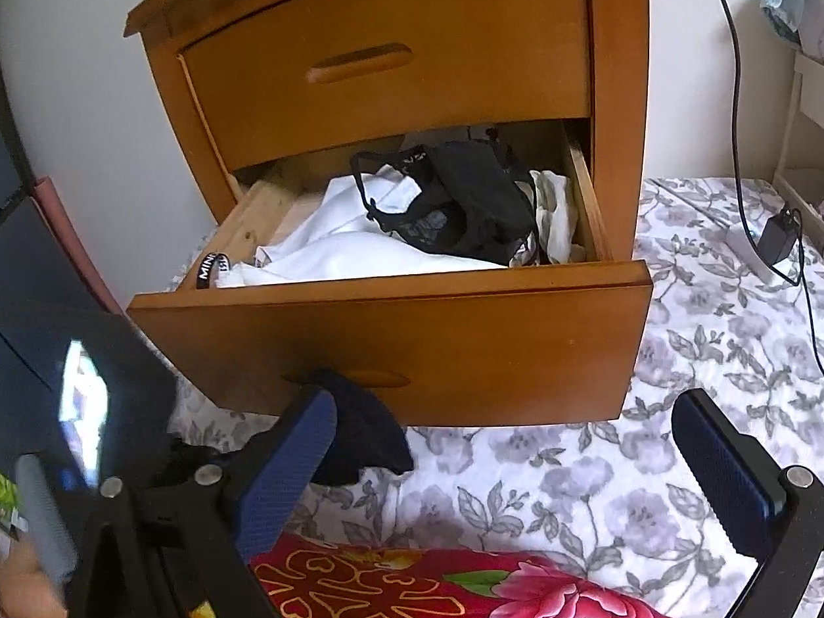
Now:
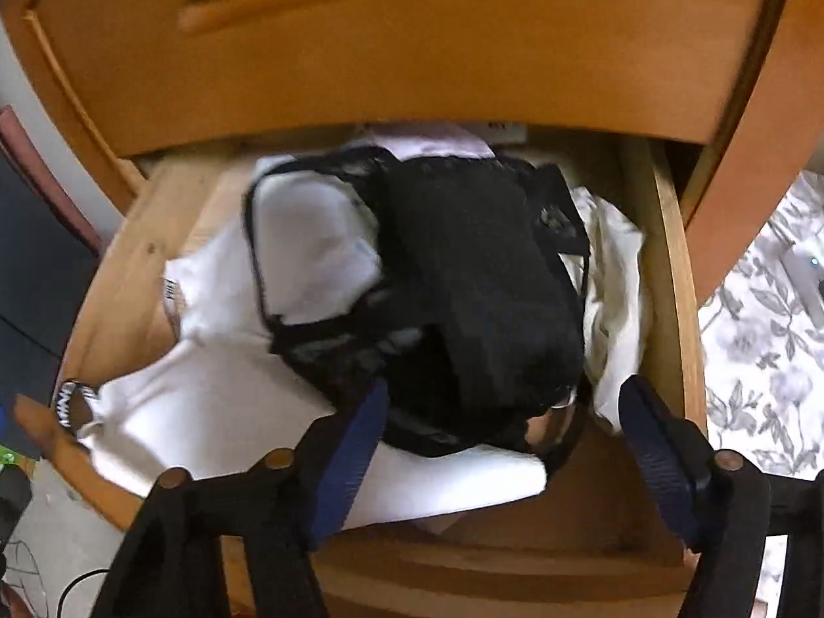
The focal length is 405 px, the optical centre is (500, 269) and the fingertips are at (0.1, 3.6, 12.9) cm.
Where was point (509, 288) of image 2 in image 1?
[490, 185]
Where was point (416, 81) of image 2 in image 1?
[439, 106]
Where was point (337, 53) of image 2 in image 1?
[398, 94]
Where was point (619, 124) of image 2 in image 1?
[540, 114]
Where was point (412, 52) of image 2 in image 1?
[436, 92]
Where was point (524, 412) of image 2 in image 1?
[504, 240]
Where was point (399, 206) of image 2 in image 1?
[433, 156]
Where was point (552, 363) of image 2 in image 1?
[516, 219]
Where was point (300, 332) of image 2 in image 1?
[382, 215]
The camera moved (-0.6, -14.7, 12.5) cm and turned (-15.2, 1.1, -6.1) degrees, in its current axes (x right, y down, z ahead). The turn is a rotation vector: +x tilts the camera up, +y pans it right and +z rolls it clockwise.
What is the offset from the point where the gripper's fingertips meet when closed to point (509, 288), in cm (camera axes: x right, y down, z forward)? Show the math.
In image 1: (490, 185)
Lens distortion: small
Without the rotation = (490, 185) rotated by (15.2, -1.1, 6.1) degrees = (497, 62)
Shift in y = 62 - 288 = -226 px
Pixels from centre = 62 - 269 = -207 px
Depth = (focal length · move down - pixels from centre · move ahead) / shift = (405 · (-14.7) - (-207) · 12.5) / (-226) = (-5953.5 - (-2587.5)) / (-226) = -3366 / (-226) = 14.9 cm
Right of the camera = (x - centre x) · depth / focal length = (509 - 500) · 14.9 / 405 = 0.3 cm
Down from the camera = (y - centre y) · depth / focal length = (288 - 269) · 14.9 / 405 = 0.7 cm
From the fingertips = (right, down, depth) - fingertips = (0.3, 0.7, 14.9) - (0.1, 3.6, 12.9) = (0.2, -2.9, 2.0) cm
Would the fingertips close on that exact spot? no
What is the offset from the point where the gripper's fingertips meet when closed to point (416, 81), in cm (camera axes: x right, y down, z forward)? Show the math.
In image 1: (439, 106)
Lens distortion: large, but it has little effect on this depth
Without the rotation = (439, 106) rotated by (15.2, -1.1, 6.1) degrees = (447, -46)
Shift in y = -46 - 81 = -127 px
Pixels from centre = -46 - 269 = -315 px
Depth = (focal length · move down - pixels from centre · move ahead) / shift = (405 · (-14.7) - (-315) · 12.5) / (-127) = (-5953.5 - (-3937.5)) / (-127) = -2016 / (-127) = 15.9 cm
Right of the camera ≈ -3.6 cm
Down from the camera ≈ -8.2 cm
From the fingertips = (right, down, depth) - fingertips = (-3.6, -8.2, 15.9) - (0.1, 3.6, 12.9) = (-3.7, -11.8, 3.0) cm
Would the fingertips close on that exact spot? no
